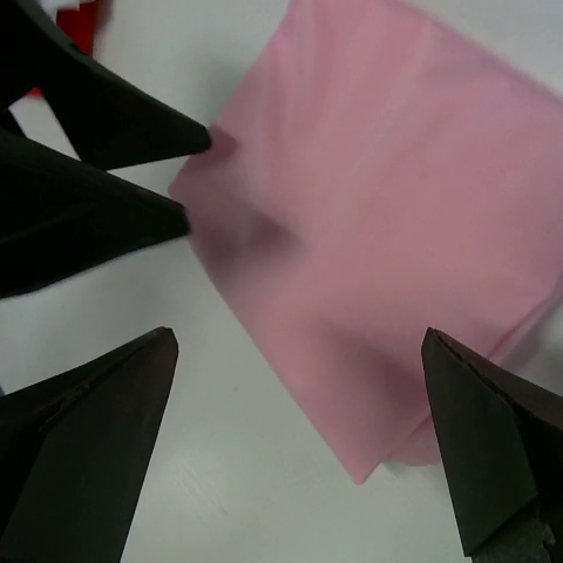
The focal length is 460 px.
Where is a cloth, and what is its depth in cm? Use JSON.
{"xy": [392, 187], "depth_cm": 25.0}
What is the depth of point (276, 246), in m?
0.30
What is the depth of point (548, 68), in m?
0.20
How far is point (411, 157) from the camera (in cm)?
24.5
